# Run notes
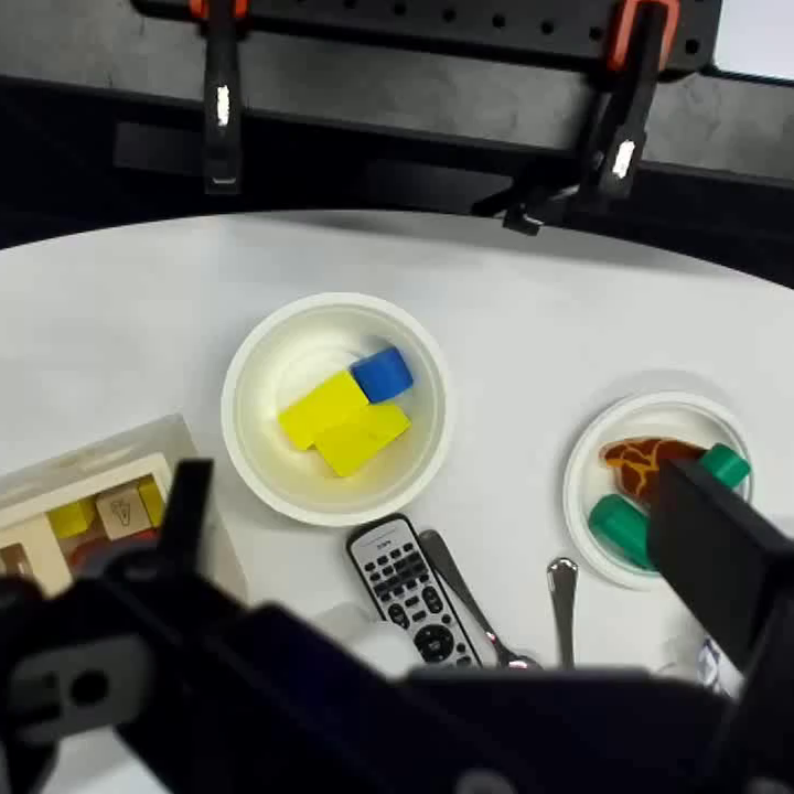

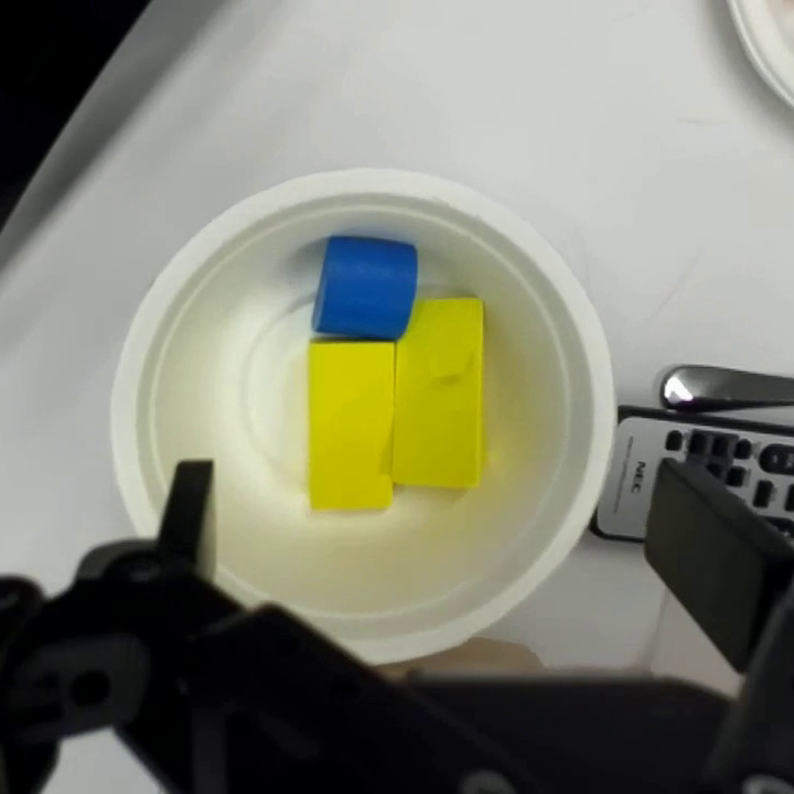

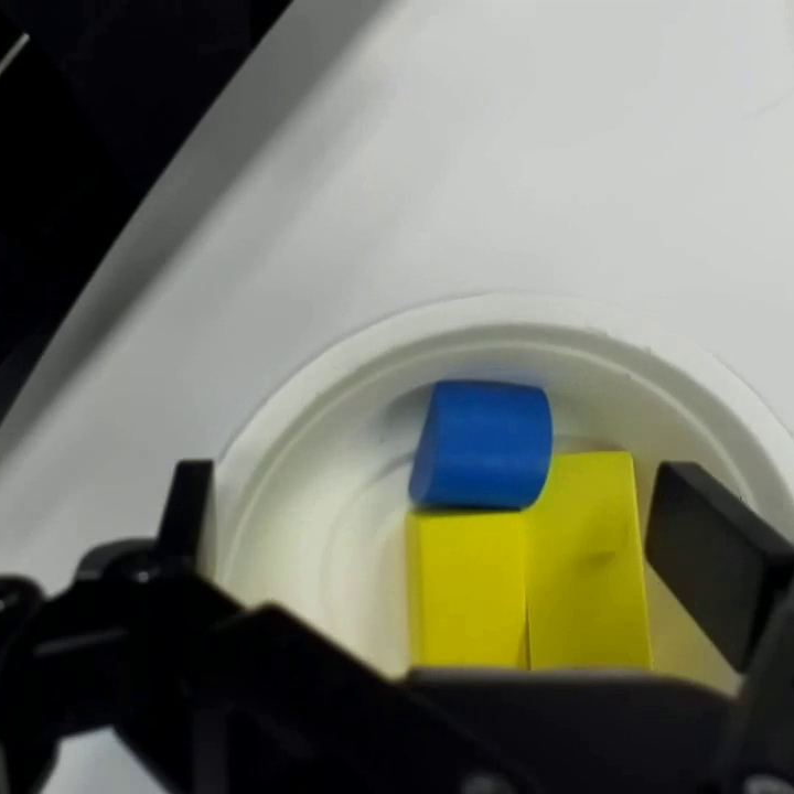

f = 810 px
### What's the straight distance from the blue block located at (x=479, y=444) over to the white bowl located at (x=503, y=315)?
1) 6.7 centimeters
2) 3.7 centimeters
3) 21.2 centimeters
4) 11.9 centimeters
2

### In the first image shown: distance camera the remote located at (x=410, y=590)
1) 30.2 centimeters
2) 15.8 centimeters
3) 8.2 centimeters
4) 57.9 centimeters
4

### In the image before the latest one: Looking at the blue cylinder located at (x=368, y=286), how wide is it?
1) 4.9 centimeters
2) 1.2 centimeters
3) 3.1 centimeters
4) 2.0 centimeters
3

